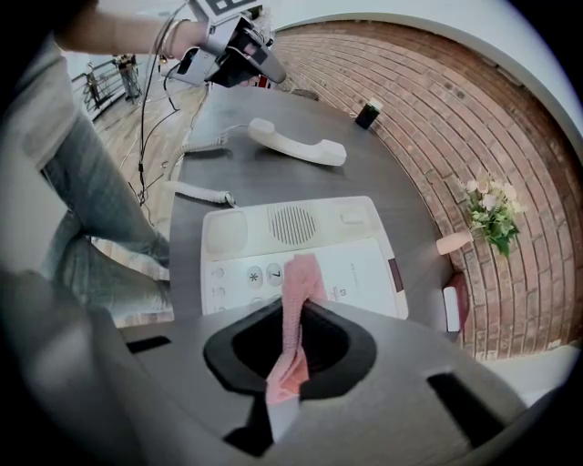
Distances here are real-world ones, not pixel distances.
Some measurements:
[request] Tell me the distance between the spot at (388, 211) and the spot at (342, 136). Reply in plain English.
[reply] A straight line from the spot at (388, 211) to the spot at (342, 136) would be 12.1in long.
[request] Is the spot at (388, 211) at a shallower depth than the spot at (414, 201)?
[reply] Yes
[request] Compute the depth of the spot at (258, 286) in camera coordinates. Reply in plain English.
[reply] The spot at (258, 286) has a depth from the camera of 4.6in.
